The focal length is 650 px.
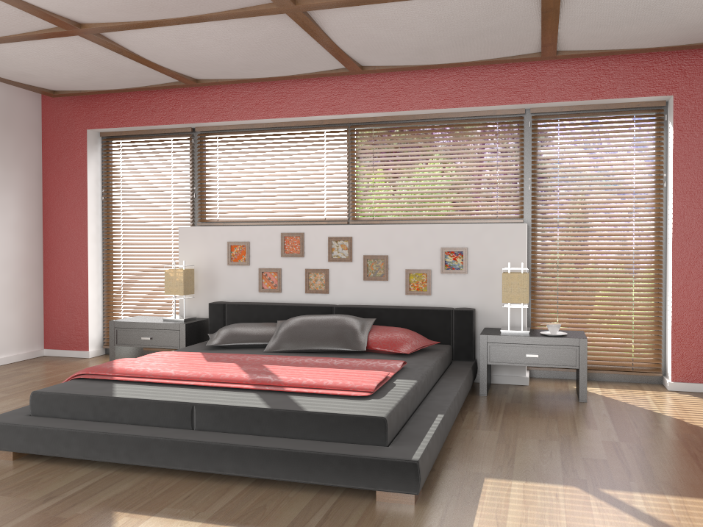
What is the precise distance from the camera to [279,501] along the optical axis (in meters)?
2.66

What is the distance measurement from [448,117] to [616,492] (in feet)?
10.8

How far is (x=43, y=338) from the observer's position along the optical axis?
6.17m

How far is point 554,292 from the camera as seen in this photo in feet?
16.6

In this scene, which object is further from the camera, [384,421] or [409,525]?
[384,421]

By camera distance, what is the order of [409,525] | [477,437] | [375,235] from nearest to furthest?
1. [409,525]
2. [477,437]
3. [375,235]

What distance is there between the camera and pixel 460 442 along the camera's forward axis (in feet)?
11.3

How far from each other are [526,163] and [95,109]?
3856mm

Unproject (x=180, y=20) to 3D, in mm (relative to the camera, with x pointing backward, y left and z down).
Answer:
(-3808, 1001, -1426)

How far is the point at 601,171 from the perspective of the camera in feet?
16.3

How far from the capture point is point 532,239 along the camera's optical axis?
506cm

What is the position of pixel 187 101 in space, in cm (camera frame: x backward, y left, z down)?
(-568, 143, -141)

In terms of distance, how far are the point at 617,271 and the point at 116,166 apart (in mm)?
4466

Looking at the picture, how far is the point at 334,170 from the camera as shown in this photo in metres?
5.49

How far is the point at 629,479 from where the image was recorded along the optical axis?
2903 mm

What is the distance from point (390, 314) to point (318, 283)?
0.69 metres

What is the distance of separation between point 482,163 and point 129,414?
10.8 feet

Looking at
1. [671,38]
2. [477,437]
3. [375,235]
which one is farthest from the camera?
[375,235]

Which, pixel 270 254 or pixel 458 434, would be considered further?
pixel 270 254

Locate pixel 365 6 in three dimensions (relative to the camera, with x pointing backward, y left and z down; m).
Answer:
(-3.62, -0.08, -1.43)

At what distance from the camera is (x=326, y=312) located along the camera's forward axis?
16.6ft

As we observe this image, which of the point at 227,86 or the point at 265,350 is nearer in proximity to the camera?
the point at 265,350

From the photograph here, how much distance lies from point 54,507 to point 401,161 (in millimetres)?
3660
